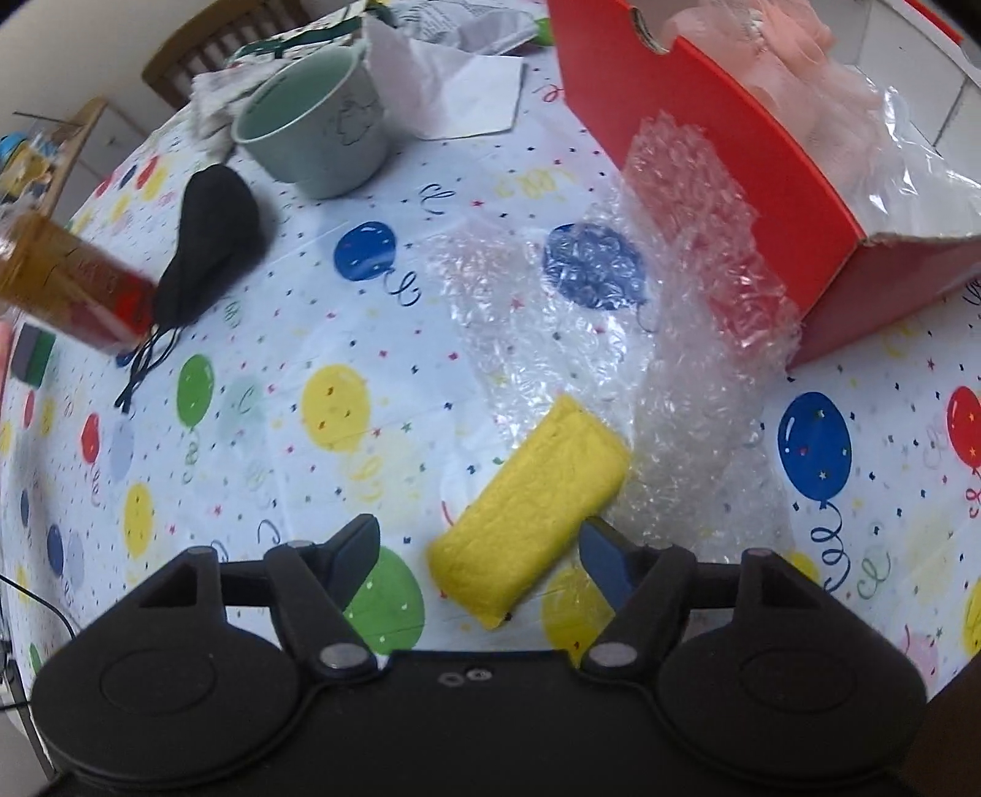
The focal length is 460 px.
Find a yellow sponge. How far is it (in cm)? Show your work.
Position in the image: (528, 509)
Edges: (451, 600), (606, 426)
Size in the image = √((606 - 451)² + (600 - 426)²) = 233 px
True size ≈ 9.3 cm
Distance = focal length × true size / size in the image = 460 × 9.3 / 233 = 18.4 cm
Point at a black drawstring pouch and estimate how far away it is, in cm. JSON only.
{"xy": [215, 240], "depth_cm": 24.5}
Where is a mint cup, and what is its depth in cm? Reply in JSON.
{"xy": [313, 141], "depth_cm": 20.3}
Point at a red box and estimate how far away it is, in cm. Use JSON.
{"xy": [728, 155], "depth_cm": 11.1}
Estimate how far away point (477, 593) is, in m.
0.169
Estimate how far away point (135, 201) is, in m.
0.372
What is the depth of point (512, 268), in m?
0.213
